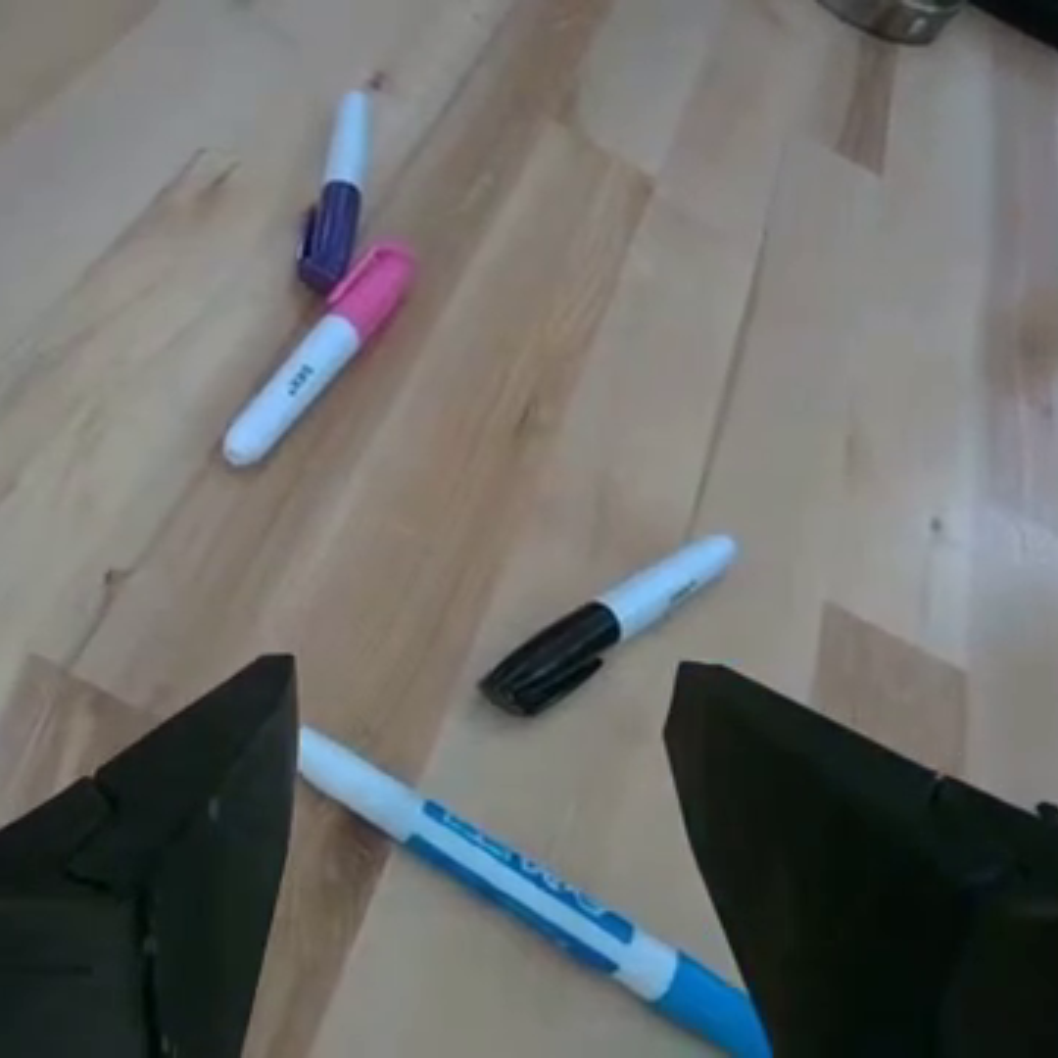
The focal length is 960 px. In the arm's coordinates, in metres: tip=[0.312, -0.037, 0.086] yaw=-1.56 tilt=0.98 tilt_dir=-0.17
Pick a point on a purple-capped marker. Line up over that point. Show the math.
Purple-capped marker: pixel (327, 245)
Where the gripper would land: (330, 906)
Offset right in the image ≈ -0.011 m
Offset up in the image ≈ 0.171 m
Image right, in the arm's axes = (cos(yaw), sin(yaw)) = (cos(-1.56), sin(-1.56)) = (0.011, -1.000)
Image up, in the arm's axes = (-sin(yaw), cos(yaw)) = (1.000, 0.011)
Move = offset right × image right + offset up × image up = -0.011 × (0.011, -1.000) + 0.171 × (1.000, 0.011) = (0.171, 0.013) m
Goal = tip + move = (0.312, -0.037) + (0.171, 0.013) = (0.483, -0.024) m
Distance to move = √(0.171² + 0.013²) = 0.171 m
Lined up before moving (within 0.02 m)? 0.171 ≥ 0.02, so no
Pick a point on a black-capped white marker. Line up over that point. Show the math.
Black-capped white marker: pixel (556, 659)
Where the gripper would land: (330, 906)
Offset right in the image ≈ 0.049 m
Offset up in the image ≈ 0.053 m
Image right, in the arm's axes = (cos(yaw), sin(yaw)) = (cos(-1.56), sin(-1.56)) = (0.011, -1.000)
Image up, in the arm's axes = (-sin(yaw), cos(yaw)) = (1.000, 0.011)
Move = offset right × image right + offset up × image up = 0.049 × (0.011, -1.000) + 0.053 × (1.000, 0.011) = (0.054, -0.048) m
Goal = tip + move = (0.312, -0.037) + (0.054, -0.048) = (0.366, -0.085) m
Distance to move = √(0.054² + (-0.048)²) = 0.072 m
Lined up before moving (within 0.02 m)? 0.072 ≥ 0.02, so no
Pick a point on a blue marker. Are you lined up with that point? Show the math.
Blue marker: pixel (668, 980)
Where the gripper would land: (330, 906)
Offset right in the image ≈ 0.068 m
Offset up in the image ≈ -0.013 m
Image right, in the arm's axes = (cos(yaw), sin(yaw)) = (cos(-1.56), sin(-1.56)) = (0.011, -1.000)
Image up, in the arm's axes = (-sin(yaw), cos(yaw)) = (1.000, 0.011)
Move = offset right × image right + offset up × image up = 0.068 × (0.011, -1.000) + (-0.013) × (1.000, 0.011) = (-0.012, -0.068) m
Goal = tip + move = (0.312, -0.037) + (-0.012, -0.068) = (0.300, -0.105) m
Distance to move = √((-0.012)² + (-0.068)²) = 0.069 m
Lined up (within 0.02 m)? 0.069 ≥ 0.02, so no
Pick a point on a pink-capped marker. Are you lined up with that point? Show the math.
Pink-capped marker: pixel (360, 304)
Where the gripper would land: (330, 906)
Offset right in the image ≈ -0.002 m
Offset up in the image ≈ 0.150 m
Image right, in the arm's axes = (cos(yaw), sin(yaw)) = (cos(-1.56), sin(-1.56)) = (0.011, -1.000)
Image up, in the arm's axes = (-sin(yaw), cos(yaw)) = (1.000, 0.011)
Move = offset right × image right + offset up × image up = -0.002 × (0.011, -1.000) + 0.150 × (1.000, 0.011) = (0.150, 0.004) m
Goal = tip + move = (0.312, -0.037) + (0.150, 0.004) = (0.462, -0.033) m
Distance to move = √(0.150² + 0.004²) = 0.150 m
Lined up (within 0.02 m)? 0.150 ≥ 0.02, so no
